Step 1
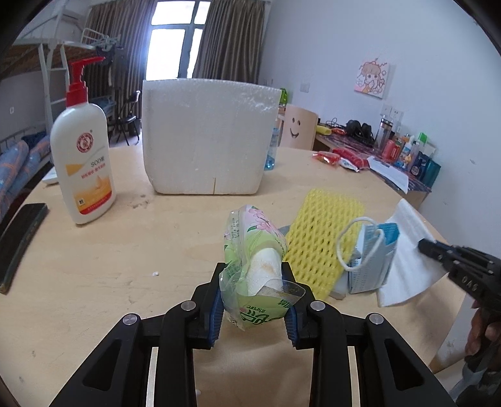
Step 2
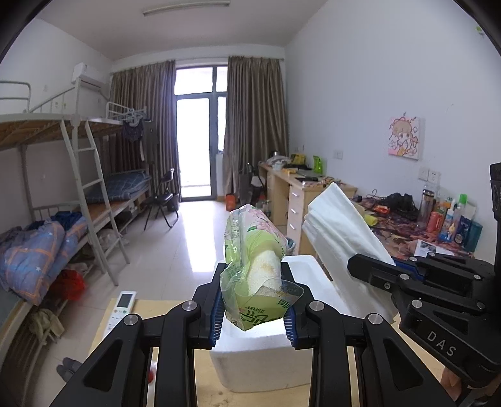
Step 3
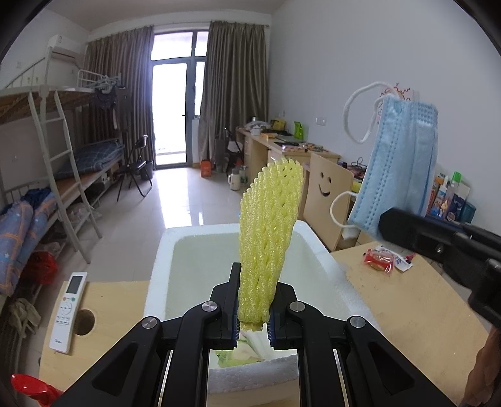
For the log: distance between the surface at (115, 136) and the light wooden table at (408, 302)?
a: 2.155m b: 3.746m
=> b: 3.746m
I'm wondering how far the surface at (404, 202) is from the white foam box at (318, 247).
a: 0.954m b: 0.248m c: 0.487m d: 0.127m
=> d: 0.127m
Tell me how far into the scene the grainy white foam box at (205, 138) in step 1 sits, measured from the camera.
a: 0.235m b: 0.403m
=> a: 0.235m
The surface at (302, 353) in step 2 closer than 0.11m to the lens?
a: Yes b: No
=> b: No
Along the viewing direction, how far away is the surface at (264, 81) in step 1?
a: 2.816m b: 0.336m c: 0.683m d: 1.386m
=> a: 2.816m
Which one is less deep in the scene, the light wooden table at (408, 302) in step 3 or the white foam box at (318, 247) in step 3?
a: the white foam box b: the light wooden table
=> a: the white foam box
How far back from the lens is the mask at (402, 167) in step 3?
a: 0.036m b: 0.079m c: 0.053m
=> b: 0.079m
